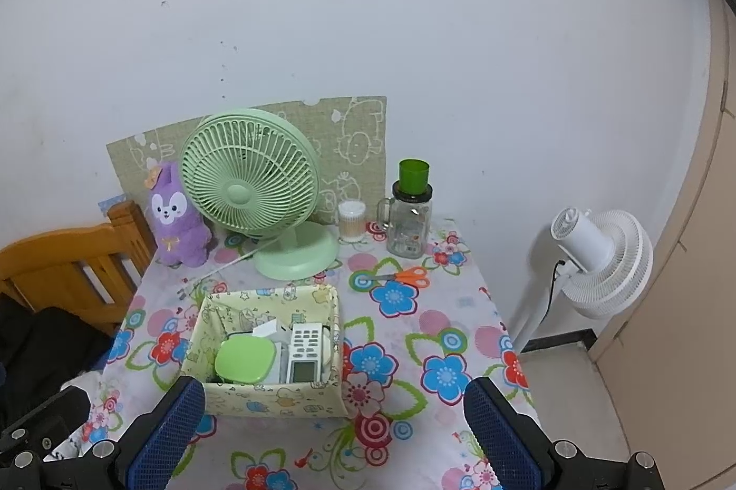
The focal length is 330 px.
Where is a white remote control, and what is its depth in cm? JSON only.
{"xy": [308, 336], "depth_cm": 46.4}
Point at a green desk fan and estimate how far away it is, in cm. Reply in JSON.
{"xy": [249, 169], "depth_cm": 39.6}
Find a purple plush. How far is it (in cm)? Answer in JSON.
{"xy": [182, 234], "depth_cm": 60.8}
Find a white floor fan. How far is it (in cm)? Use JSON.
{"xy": [606, 272], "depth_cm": 56.1}
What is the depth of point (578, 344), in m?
1.232
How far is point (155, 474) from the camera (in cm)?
7.0
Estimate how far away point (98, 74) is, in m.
0.417
